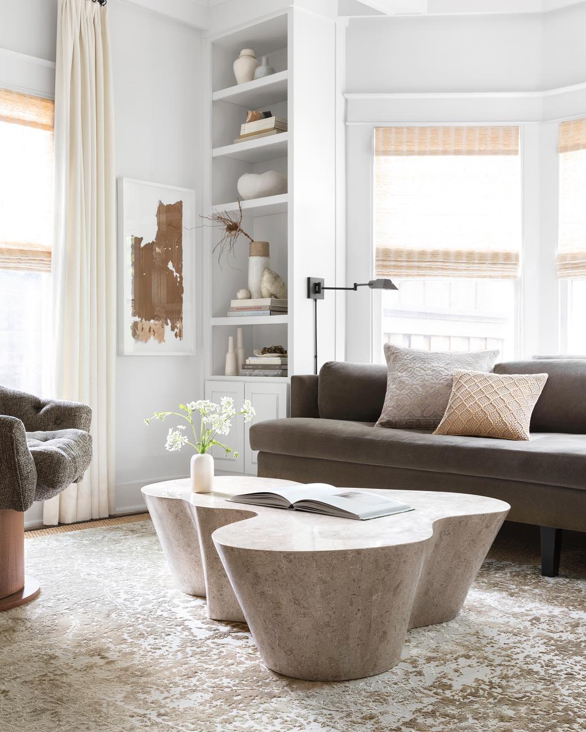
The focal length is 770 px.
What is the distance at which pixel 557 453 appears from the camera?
289cm

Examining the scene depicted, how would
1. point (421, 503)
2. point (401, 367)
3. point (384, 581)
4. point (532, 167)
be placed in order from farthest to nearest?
point (532, 167) > point (401, 367) > point (421, 503) > point (384, 581)

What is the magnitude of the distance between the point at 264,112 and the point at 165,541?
3094 millimetres

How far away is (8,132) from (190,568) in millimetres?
2574

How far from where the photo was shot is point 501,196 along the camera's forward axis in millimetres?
4683

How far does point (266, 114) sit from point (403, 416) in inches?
87.4

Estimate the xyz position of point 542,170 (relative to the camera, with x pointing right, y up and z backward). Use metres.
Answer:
(1.50, 1.18, -4.61)

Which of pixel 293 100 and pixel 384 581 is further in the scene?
pixel 293 100

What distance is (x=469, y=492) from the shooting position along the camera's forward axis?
3.15m

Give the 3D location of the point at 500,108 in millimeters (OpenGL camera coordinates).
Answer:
(1266, 1571, -4682)

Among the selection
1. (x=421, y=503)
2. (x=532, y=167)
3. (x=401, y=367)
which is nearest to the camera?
(x=421, y=503)

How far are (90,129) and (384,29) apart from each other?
2.00 meters

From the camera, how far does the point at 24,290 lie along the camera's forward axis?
4.11 metres

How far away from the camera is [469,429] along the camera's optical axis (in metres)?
3.43

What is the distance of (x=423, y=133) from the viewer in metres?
4.77

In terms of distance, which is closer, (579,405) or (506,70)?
(579,405)

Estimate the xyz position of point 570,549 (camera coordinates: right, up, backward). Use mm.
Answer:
(1229, -812, -3382)

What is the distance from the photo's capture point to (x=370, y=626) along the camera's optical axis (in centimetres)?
195

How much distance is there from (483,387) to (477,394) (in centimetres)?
5

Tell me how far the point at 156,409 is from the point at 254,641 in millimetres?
2610

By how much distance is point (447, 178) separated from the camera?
15.6 feet

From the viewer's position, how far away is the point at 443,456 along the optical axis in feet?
10.5

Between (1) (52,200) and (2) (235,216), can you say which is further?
(2) (235,216)
